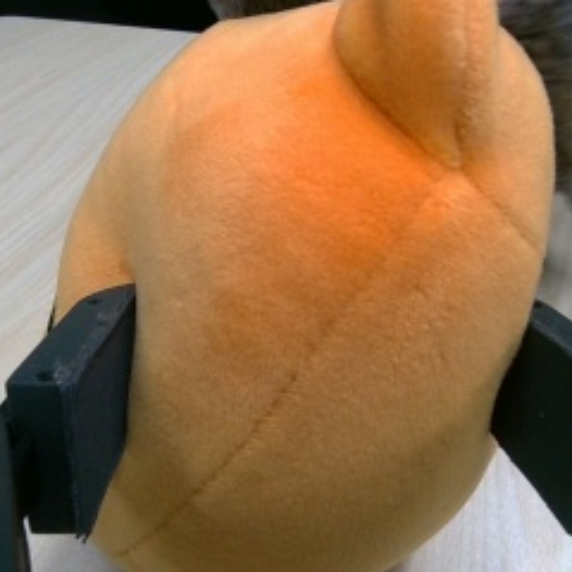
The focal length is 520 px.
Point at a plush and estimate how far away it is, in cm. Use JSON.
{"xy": [313, 208], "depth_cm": 6.7}
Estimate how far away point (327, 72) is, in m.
0.070
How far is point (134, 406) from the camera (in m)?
0.081
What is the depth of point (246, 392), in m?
0.071
